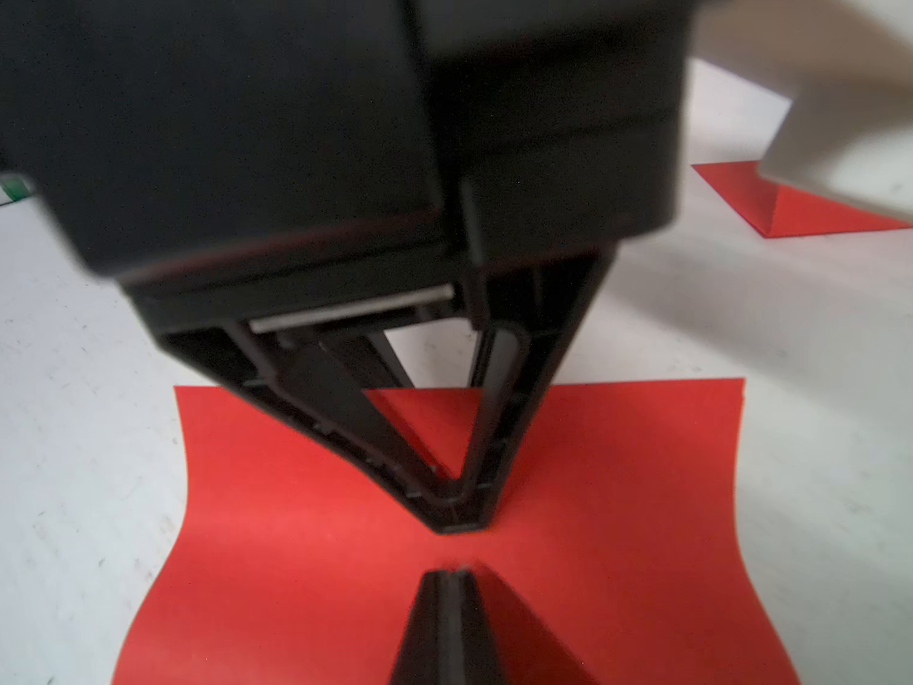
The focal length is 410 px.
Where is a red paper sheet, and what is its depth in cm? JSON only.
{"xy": [630, 624], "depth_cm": 9.6}
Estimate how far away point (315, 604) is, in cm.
9.9
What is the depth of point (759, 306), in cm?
16.4
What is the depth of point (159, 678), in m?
0.091
